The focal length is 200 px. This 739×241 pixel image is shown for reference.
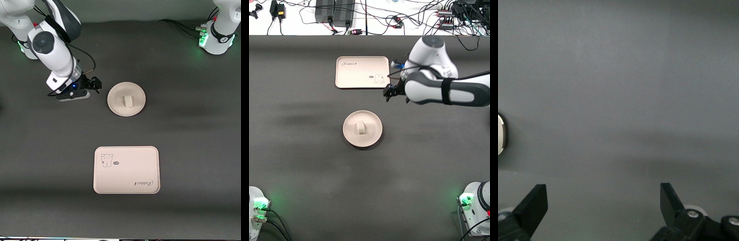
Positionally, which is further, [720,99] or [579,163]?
[579,163]

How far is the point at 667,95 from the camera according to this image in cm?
49.6

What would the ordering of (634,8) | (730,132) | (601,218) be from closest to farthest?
(634,8)
(730,132)
(601,218)

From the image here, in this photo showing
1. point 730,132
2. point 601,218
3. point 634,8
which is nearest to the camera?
point 634,8

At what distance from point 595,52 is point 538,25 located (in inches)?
6.10

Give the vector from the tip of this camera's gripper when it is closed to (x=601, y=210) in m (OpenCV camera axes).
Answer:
(-0.039, 0.203, 0.408)

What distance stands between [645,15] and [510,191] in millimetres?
620

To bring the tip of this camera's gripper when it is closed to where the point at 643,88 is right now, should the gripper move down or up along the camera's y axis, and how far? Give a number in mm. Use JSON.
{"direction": "up", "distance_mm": 146}

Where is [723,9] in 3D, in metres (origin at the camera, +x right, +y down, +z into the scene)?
(0.243, -0.257, 0.451)

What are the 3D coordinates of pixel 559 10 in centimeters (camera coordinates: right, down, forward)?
(-14.3, -26.8, 47.2)

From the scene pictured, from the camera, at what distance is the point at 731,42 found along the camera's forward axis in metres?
0.464

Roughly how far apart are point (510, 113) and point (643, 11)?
17.15 inches

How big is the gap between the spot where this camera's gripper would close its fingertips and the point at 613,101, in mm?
362

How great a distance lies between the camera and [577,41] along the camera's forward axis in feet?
1.587

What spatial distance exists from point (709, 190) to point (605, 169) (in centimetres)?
29.7

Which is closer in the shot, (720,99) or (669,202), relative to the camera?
(669,202)

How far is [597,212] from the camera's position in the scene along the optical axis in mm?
573

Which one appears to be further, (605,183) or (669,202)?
(605,183)

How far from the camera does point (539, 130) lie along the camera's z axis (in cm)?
53.5

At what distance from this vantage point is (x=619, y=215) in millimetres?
571

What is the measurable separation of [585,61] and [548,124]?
0.197 m

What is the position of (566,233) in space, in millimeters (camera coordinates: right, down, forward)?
(-163, 352, 594)

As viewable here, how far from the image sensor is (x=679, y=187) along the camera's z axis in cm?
54.2

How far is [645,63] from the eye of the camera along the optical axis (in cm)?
48.5

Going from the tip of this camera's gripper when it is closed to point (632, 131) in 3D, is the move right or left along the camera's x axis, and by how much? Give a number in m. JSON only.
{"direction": "right", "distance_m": 0.050}

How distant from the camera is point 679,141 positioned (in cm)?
51.7

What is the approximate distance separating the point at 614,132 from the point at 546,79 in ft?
0.740
